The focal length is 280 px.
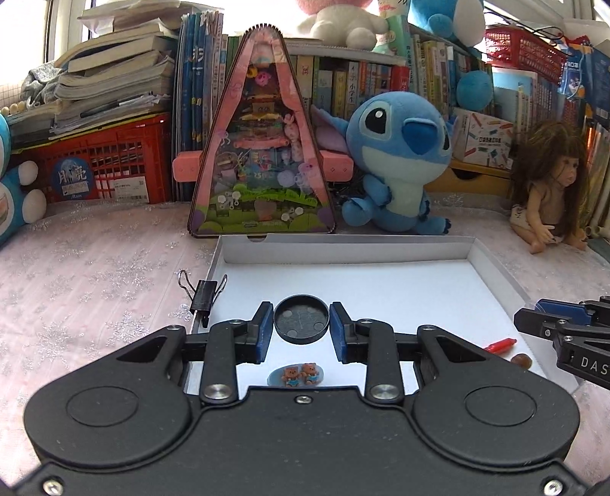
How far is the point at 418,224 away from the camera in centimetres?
35.8

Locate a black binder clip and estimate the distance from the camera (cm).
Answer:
(204, 296), 19.8 cm

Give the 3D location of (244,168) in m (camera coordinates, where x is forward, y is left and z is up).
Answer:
(0.316, 0.068, 0.083)

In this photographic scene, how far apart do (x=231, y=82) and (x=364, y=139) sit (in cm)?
16.6

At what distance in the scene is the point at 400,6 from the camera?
356mm

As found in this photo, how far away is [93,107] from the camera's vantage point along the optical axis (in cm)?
29.4

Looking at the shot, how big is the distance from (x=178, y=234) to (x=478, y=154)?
50.8cm

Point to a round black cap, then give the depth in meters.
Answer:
[302, 319], 0.146 meters

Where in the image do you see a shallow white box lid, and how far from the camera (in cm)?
(343, 252), 29.5 cm

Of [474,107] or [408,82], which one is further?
[474,107]

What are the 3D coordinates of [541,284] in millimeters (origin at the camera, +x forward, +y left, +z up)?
(282, -325, -60)

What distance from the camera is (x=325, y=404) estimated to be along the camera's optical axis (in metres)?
0.056

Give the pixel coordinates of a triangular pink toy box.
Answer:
[263,153]

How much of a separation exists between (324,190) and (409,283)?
14.2 cm

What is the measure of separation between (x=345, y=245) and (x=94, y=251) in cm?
30.1

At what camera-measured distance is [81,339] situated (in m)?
0.178

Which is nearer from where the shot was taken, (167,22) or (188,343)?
(188,343)

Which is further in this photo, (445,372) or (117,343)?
(117,343)

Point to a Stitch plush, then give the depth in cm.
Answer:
[400, 160], 31.3 cm

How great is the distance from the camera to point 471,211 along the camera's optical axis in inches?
16.90

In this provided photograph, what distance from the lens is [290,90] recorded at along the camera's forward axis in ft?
0.857

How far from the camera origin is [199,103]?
13.83 inches
